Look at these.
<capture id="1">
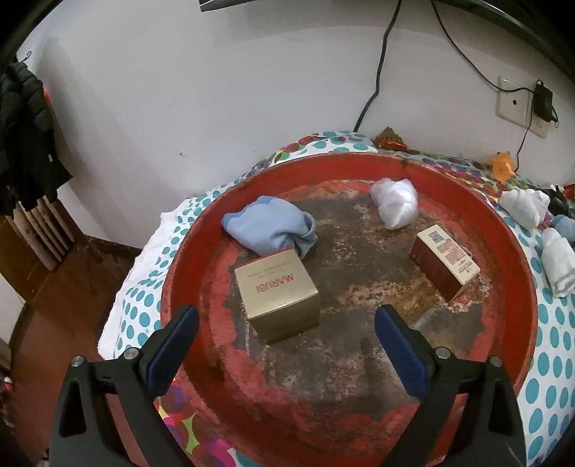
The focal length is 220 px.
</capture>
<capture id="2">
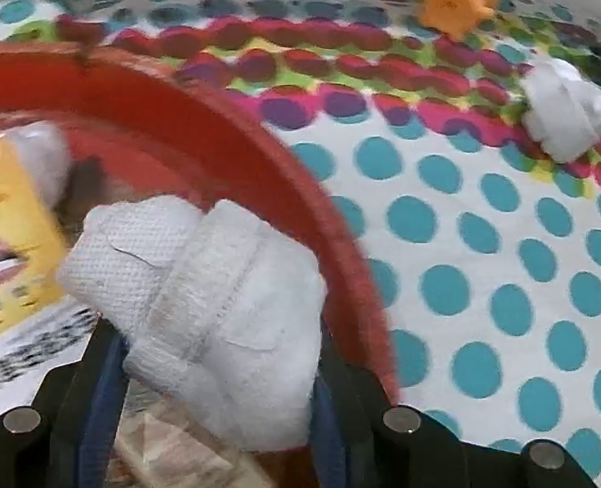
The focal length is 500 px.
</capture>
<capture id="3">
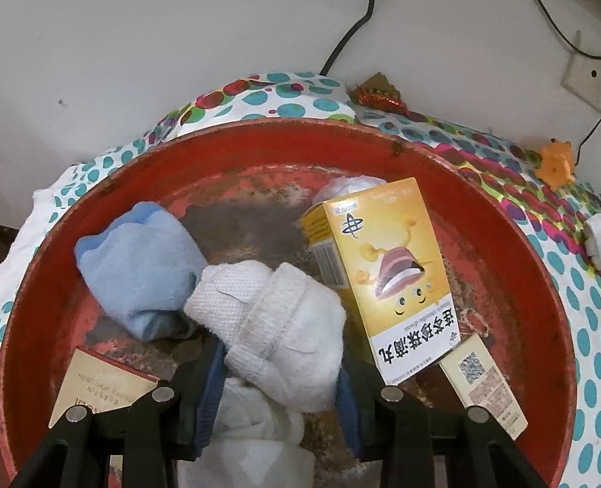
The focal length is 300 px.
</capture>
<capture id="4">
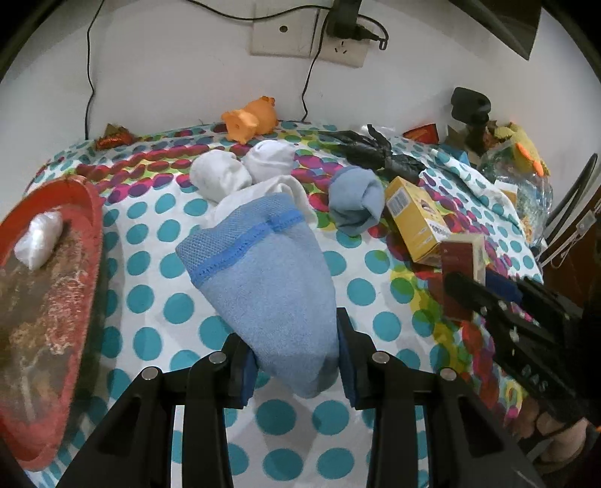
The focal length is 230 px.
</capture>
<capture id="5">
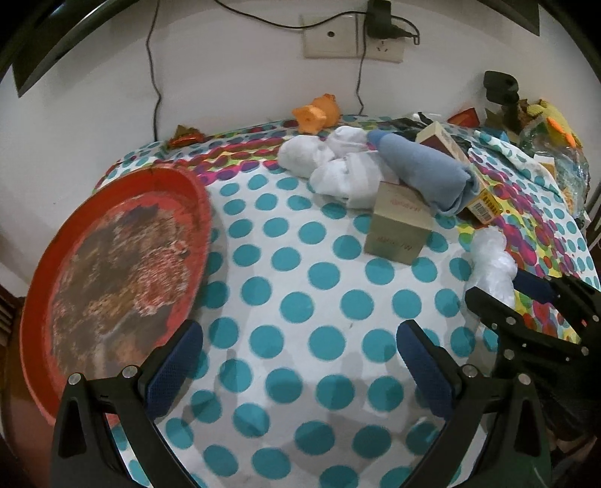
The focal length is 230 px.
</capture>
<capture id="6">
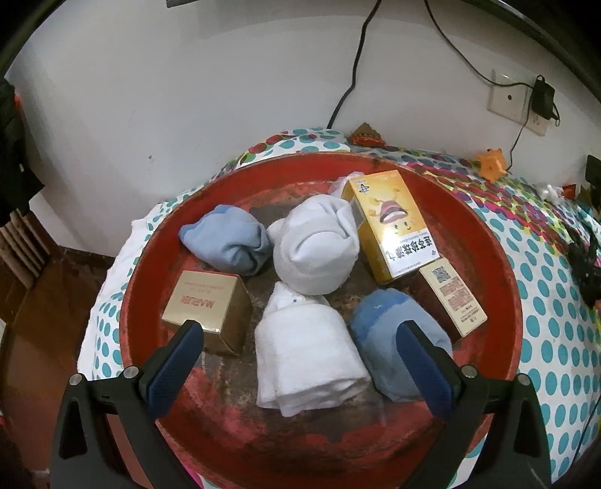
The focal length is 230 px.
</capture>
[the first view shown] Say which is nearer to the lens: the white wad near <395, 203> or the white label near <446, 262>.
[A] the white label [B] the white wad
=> [A]
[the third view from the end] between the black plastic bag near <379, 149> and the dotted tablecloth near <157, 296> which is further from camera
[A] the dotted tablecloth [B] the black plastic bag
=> [B]
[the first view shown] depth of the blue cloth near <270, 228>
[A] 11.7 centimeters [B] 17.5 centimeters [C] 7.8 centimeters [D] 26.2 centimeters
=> [B]
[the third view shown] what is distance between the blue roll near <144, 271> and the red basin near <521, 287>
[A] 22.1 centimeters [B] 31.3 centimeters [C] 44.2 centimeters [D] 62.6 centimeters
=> [A]
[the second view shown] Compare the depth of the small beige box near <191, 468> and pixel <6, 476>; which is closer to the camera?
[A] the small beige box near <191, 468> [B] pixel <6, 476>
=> [B]
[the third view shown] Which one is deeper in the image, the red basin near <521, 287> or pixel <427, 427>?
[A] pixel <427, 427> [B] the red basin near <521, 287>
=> [B]
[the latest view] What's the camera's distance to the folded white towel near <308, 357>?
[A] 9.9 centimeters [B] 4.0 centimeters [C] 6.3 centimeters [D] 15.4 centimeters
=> [A]
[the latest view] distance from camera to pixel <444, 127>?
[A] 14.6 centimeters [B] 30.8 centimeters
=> [B]
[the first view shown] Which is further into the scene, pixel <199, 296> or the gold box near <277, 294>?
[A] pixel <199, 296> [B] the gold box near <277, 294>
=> [A]
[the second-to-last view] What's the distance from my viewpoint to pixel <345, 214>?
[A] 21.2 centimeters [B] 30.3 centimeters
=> [A]
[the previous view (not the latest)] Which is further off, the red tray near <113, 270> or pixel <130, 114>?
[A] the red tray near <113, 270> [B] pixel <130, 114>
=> [B]
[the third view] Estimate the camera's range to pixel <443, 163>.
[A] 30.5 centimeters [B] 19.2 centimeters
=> [B]
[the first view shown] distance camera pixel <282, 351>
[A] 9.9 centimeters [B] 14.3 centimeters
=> [B]
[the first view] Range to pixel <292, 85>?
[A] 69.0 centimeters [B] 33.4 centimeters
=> [B]
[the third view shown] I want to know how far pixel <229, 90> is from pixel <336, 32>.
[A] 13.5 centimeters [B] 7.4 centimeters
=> [A]
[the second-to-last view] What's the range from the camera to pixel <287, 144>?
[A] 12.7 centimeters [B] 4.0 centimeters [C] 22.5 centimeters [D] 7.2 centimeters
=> [C]
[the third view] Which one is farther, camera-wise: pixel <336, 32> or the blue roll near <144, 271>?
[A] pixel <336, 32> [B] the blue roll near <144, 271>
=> [A]
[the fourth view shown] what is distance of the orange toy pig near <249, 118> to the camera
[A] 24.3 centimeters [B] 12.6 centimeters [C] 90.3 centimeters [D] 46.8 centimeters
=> [A]
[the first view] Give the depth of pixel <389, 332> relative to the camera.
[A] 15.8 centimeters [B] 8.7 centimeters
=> [B]
